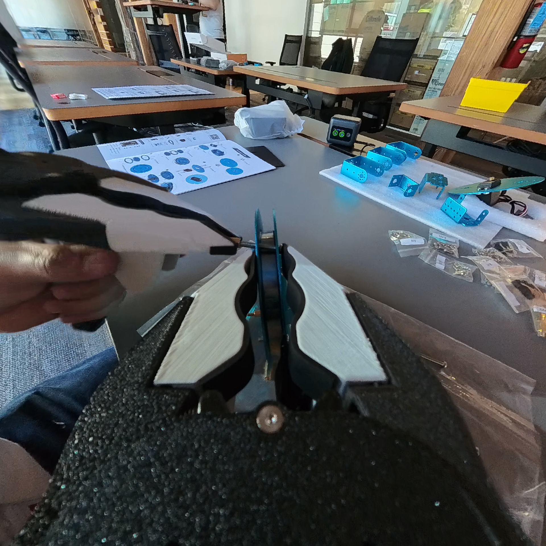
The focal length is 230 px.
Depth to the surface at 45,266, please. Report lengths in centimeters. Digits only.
12.6
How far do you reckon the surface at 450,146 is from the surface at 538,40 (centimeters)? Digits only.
353.6
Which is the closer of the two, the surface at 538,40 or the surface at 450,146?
surface at 450,146
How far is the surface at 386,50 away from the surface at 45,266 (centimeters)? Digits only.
303.6
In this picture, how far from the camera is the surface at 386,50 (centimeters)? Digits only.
208.1
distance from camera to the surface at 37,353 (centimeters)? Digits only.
95.3
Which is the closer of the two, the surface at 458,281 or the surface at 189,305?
surface at 189,305
